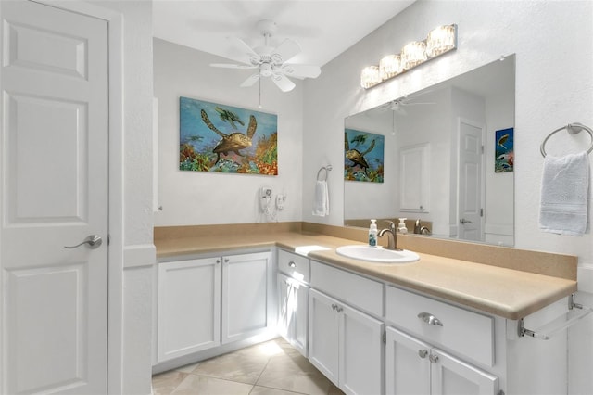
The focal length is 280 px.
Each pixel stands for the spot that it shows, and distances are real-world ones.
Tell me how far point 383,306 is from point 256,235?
167 cm

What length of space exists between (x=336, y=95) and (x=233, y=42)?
1205 millimetres

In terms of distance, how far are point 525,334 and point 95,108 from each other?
7.01ft

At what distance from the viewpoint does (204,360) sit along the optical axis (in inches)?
86.4

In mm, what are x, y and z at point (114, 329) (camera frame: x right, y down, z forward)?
(-994, 721, 1549)

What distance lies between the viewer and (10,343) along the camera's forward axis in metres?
1.34

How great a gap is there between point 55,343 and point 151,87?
4.72 feet

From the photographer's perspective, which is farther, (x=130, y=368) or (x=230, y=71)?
(x=230, y=71)

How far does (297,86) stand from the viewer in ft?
10.5

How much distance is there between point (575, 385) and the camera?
4.10ft

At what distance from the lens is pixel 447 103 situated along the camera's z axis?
178 centimetres

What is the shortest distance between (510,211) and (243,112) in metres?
2.34

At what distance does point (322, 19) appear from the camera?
2.16m

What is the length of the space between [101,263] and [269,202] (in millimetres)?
1697

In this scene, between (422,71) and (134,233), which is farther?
(422,71)

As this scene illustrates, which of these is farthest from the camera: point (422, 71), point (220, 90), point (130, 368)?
point (220, 90)

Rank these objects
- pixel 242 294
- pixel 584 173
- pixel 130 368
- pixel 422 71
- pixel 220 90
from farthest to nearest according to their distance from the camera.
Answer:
pixel 220 90, pixel 242 294, pixel 422 71, pixel 130 368, pixel 584 173

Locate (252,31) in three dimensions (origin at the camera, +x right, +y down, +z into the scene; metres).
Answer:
(-0.36, -1.35, 2.30)

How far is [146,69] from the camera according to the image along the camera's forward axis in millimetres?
1621

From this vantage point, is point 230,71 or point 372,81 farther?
point 230,71

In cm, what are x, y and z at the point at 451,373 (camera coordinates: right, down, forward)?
(61, 69, 112)

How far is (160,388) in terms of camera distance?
6.11ft

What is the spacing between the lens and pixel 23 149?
4.45 ft
